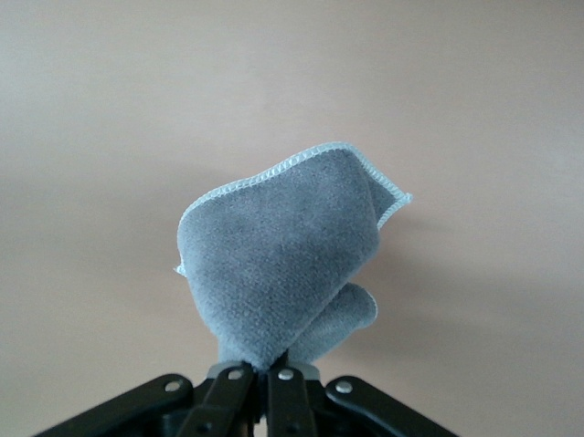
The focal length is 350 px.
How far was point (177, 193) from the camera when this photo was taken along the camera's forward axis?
42.0cm

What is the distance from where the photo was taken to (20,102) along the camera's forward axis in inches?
17.03

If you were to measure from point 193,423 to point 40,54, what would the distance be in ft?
1.64

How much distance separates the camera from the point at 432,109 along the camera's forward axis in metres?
0.37

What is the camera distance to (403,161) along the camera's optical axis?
38.1cm

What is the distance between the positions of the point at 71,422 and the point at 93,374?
44.8 centimetres

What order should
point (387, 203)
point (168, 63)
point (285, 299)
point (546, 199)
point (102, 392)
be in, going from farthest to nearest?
point (102, 392) → point (168, 63) → point (546, 199) → point (387, 203) → point (285, 299)

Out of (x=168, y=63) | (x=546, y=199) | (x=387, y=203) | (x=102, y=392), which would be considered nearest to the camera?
(x=387, y=203)

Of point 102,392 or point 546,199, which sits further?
point 102,392

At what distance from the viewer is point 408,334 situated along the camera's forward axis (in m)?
0.40

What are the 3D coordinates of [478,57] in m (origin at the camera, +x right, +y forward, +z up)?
(0.191, 0.359, 0.166)

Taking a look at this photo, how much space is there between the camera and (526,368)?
0.39 m

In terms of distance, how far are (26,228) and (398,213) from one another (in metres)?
0.46

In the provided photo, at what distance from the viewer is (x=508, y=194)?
37.0cm

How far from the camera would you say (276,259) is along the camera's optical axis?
141mm

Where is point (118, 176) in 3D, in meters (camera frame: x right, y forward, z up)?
(-0.210, 0.427, 0.051)

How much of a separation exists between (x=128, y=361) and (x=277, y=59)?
41.6cm

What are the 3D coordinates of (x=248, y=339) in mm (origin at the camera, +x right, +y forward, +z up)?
(-15, 122, -42)

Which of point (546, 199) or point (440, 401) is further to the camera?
point (440, 401)

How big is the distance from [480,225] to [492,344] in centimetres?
13.6

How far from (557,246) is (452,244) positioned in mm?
107

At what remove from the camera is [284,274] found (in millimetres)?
136
